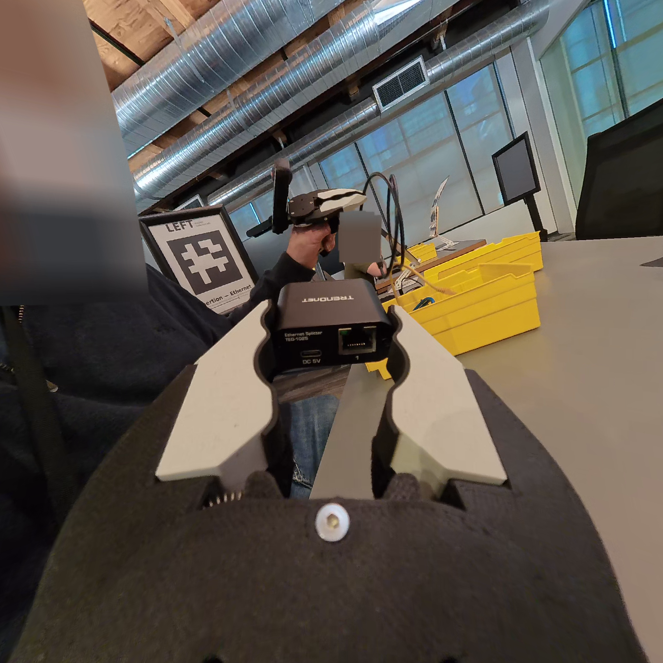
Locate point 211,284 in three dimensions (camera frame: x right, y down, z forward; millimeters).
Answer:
(-335, -132, 776)

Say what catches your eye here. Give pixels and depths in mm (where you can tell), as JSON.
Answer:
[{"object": "framed marker sign", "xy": [201, 258], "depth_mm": 766}, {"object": "plain grey table", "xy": [538, 412], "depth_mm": 283}, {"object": "yellow cord", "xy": [426, 283]}, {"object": "black switch", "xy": [323, 312], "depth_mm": 125}]

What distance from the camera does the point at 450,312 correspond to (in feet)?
1.46

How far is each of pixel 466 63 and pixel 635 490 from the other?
529.1 centimetres

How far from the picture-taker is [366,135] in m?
4.71

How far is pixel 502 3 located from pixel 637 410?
19.325ft

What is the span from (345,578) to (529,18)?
5651mm

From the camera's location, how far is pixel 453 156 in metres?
4.58

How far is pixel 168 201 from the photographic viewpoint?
4772 mm

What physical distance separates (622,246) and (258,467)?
0.95m

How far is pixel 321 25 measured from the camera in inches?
115.28

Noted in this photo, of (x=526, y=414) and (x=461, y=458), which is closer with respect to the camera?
(x=461, y=458)

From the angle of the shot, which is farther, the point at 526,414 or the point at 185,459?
the point at 526,414

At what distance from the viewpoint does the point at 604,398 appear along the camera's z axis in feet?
0.87

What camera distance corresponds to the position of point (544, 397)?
0.981 ft

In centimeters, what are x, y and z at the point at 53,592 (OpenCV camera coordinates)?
(-4.4, 4.2, 4.4)

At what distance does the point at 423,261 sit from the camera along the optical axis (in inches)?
81.61
